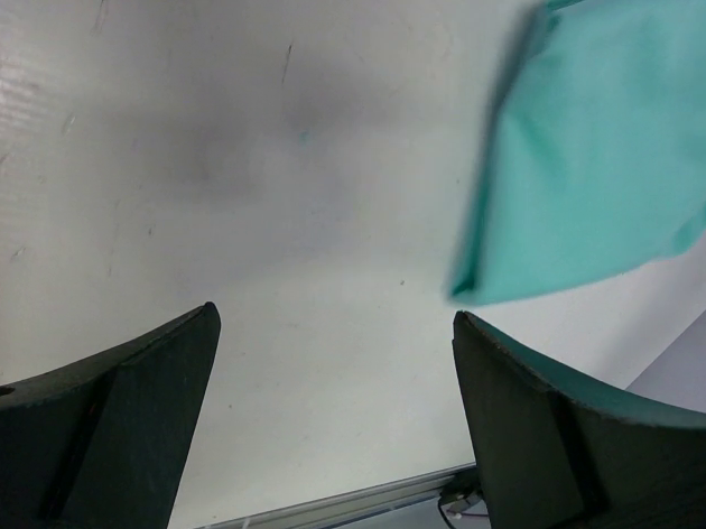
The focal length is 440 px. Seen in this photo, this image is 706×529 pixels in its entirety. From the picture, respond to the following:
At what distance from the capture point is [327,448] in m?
0.390

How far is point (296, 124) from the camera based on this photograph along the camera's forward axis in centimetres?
19.3

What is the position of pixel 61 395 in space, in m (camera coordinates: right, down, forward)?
(-0.049, 0.022, 0.073)

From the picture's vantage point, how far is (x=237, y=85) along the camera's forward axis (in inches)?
6.77

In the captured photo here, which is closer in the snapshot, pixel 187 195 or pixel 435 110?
pixel 187 195

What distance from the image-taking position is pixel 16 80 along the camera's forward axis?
0.465ft

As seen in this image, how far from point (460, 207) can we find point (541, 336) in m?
0.237

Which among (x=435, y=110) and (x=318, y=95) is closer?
(x=318, y=95)

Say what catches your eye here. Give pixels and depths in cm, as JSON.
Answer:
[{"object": "teal shirt", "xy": [600, 164], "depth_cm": 26.1}]

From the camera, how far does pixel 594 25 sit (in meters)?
0.201

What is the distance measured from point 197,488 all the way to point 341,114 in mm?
302

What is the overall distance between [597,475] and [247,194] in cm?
17.5

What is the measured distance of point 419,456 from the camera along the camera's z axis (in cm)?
49.8

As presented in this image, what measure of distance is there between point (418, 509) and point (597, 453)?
62.2cm

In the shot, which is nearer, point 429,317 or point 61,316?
point 61,316

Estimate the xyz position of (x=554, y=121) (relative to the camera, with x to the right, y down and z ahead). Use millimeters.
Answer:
(102, -73, 222)

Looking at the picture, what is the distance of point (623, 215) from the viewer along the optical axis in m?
0.303

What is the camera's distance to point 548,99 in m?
0.214
